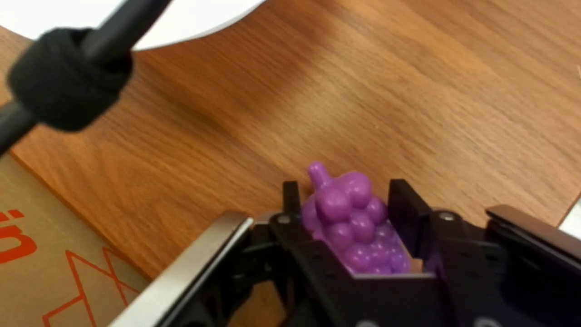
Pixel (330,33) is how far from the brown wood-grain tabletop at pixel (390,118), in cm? 6.6cm.
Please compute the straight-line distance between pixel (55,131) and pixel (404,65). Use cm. 22.6cm.
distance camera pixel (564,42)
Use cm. 19.9cm.
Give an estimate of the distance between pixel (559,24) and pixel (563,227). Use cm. 12.1cm.
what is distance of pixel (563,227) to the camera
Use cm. 18.6cm.
